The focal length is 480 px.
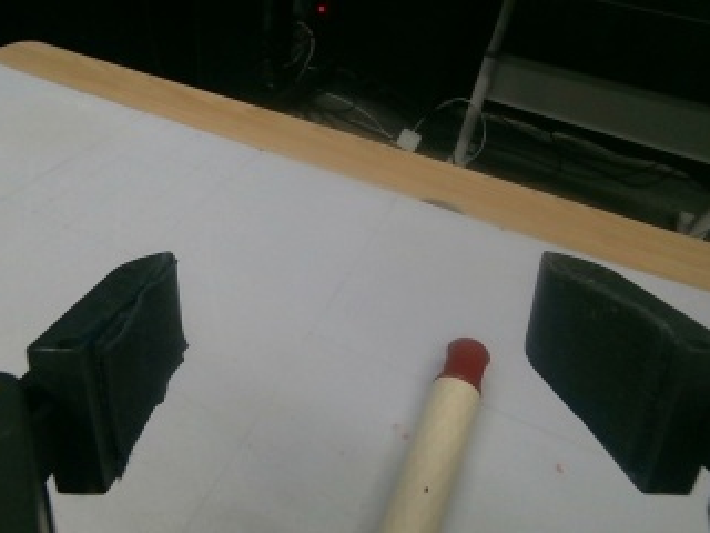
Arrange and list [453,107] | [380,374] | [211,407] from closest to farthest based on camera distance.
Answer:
[211,407], [380,374], [453,107]

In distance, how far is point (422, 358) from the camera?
10.45 inches

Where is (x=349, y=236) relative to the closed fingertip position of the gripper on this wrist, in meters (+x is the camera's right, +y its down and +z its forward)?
(-0.004, -0.027, 0.218)

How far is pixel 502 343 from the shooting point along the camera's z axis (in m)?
0.28

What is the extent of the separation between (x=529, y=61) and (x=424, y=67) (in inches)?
13.64

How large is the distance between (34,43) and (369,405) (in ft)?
1.94

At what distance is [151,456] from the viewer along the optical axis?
20.6 centimetres

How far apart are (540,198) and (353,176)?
16.1 cm

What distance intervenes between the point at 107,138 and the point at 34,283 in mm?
165

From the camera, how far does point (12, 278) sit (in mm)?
266

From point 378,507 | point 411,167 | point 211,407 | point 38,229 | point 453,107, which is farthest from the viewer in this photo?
point 453,107

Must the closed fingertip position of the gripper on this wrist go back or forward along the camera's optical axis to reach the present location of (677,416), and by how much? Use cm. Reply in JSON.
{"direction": "back", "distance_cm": 4.2}

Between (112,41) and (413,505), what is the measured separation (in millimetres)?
1680

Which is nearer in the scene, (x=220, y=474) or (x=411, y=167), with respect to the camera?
(x=220, y=474)

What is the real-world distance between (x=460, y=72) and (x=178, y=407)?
1.59 metres

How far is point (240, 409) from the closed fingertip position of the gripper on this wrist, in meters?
0.14

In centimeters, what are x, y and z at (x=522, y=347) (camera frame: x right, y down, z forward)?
(9.4, 4.6, 28.0)

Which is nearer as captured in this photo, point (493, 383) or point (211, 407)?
point (211, 407)

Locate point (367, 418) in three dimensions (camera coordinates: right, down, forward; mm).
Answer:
(5, 74, 235)

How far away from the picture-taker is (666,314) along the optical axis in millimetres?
75

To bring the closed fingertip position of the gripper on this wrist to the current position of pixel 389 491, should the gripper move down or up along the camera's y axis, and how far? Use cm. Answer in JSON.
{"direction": "down", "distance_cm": 9.1}

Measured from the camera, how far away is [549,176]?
1741mm

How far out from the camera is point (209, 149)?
0.39 m

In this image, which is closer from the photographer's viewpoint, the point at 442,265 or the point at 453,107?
the point at 442,265

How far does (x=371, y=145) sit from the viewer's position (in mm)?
458

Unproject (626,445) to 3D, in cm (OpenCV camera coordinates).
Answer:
(4.2, 2.7, 7.7)

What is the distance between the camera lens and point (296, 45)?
1772mm
